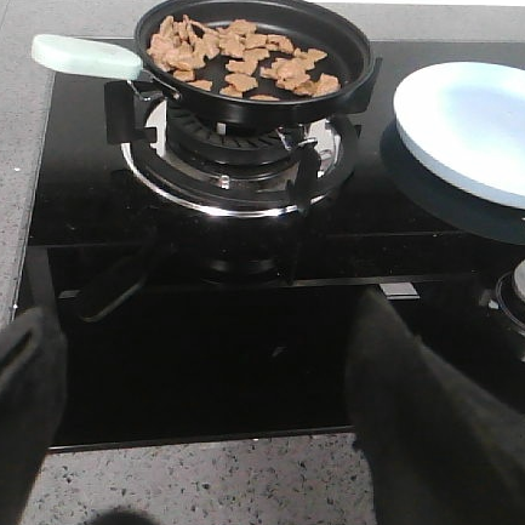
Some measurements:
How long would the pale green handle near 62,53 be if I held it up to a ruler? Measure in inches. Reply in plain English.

The physical length of the pale green handle near 62,53 comes to roughly 2.5 inches.

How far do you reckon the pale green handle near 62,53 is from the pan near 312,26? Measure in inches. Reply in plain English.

The direct distance between the pale green handle near 62,53 and the pan near 312,26 works out to 8.6 inches.

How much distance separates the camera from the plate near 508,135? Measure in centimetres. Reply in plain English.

Along the camera's viewing axis, the plate near 508,135 is 48.8 centimetres out.

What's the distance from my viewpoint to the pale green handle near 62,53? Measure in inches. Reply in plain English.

Seen from the camera, the pale green handle near 62,53 lies at a depth of 12.6 inches.

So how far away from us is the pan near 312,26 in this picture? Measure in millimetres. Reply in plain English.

From the viewpoint of this photo, the pan near 312,26 is 459 millimetres away.

